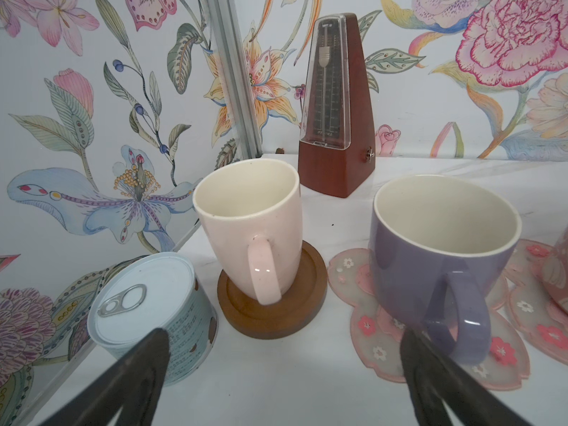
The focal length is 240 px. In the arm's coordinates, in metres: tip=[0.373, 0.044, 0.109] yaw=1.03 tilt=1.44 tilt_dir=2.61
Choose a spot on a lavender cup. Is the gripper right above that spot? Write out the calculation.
Lavender cup: pixel (437, 258)
Going straight down, the gripper lands: below the image
Gap right in the image ≈ 0.089 m
Gap up in the image ≈ 0.048 m
Image right, in the arm's axes = (cos(yaw), sin(yaw)) = (cos(1.03), sin(1.03)) = (0.515, 0.857)
Image up, in the arm's axes = (-sin(yaw), cos(yaw)) = (-0.857, 0.515)
Move = gap right × image right + gap up × image up = 0.089 × (0.515, 0.857) + 0.048 × (-0.857, 0.515) = (0.005, 0.101) m
Target = tip + move = (0.373, 0.044) + (0.005, 0.101) = (0.378, 0.145) m
Distance to move = √(0.005² + 0.101²) = 0.101 m
Lined up (within 0.02 m)? 0.101 ≥ 0.02, so no
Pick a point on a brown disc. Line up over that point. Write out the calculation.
Brown disc: pixel (290, 309)
Going straight down, the gripper lands: below the image
Gap right in the image ≈ -0.006 m
Gap up in the image ≈ 0.077 m
Image right, in the arm's axes = (cos(yaw), sin(yaw)) = (cos(1.03), sin(1.03)) = (0.515, 0.857)
Image up, in the arm's axes = (-sin(yaw), cos(yaw)) = (-0.857, 0.515)
Move = gap right × image right + gap up × image up = -0.006 × (0.515, 0.857) + 0.077 × (-0.857, 0.515) = (-0.069, 0.035) m
Target = tip + move = (0.373, 0.044) + (-0.069, 0.035) = (0.304, 0.079) m
Distance to move = √((-0.069)² + 0.035²) = 0.077 m
Lined up before the move (within 0.02 m)? 0.077 ≥ 0.02, so no
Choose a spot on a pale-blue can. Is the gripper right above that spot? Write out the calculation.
Pale-blue can: pixel (153, 309)
Going straight down, the gripper lands: below the image
Gap right in the image ≈ -0.097 m
Gap up in the image ≈ 0.053 m
Image right, in the arm's axes = (cos(yaw), sin(yaw)) = (cos(1.03), sin(1.03)) = (0.515, 0.857)
Image up, in the arm's axes = (-sin(yaw), cos(yaw)) = (-0.857, 0.515)
Move = gap right × image right + gap up × image up = -0.097 × (0.515, 0.857) + 0.053 × (-0.857, 0.515) = (-0.095, -0.056) m
Target = tip + move = (0.373, 0.044) + (-0.095, -0.056) = (0.278, -0.012) m
Distance to move = √((-0.095)² + (-0.056)²) = 0.110 m
Lined up (within 0.02 m)? 0.110 ≥ 0.02, so no
